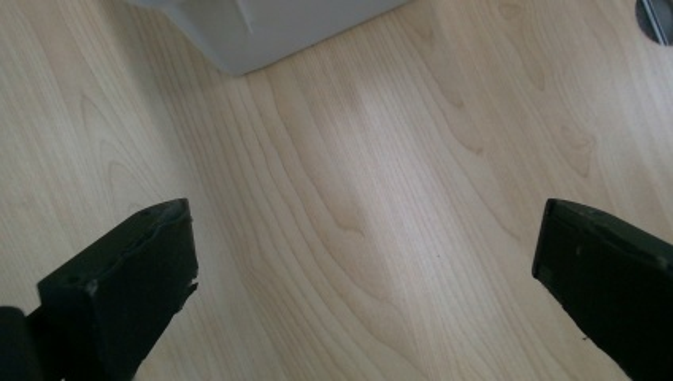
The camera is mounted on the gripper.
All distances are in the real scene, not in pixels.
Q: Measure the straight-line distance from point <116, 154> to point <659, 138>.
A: about 36.6 cm
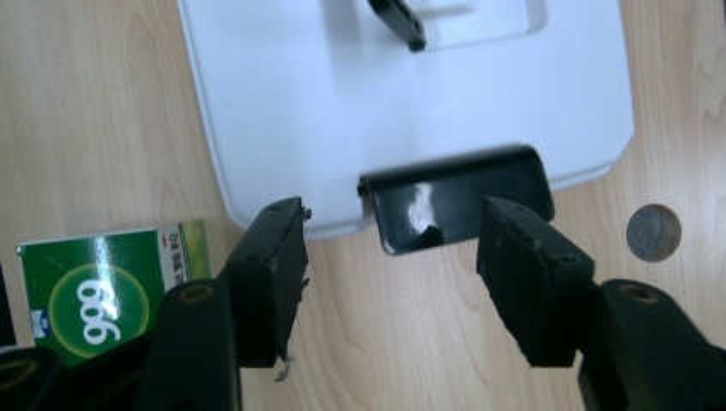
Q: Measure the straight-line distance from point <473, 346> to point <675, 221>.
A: about 20.4 cm
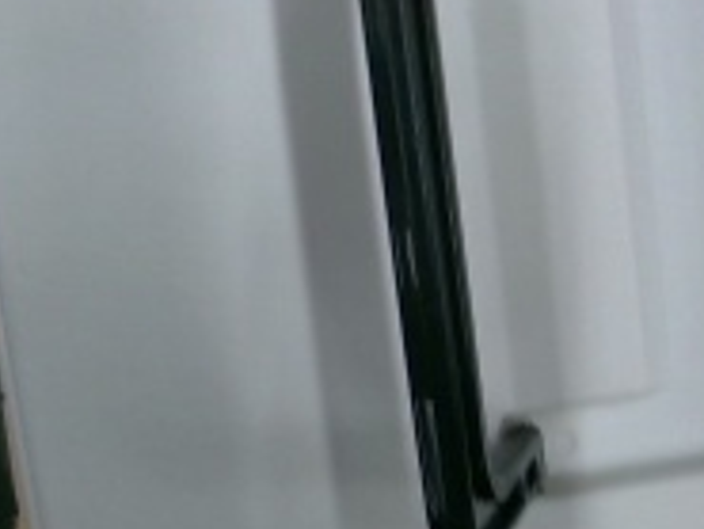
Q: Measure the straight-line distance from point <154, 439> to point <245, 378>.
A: about 1.9 cm
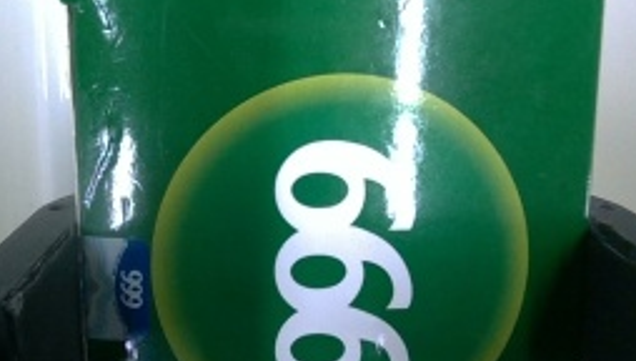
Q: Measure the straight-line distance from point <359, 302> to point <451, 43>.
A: about 3.8 cm
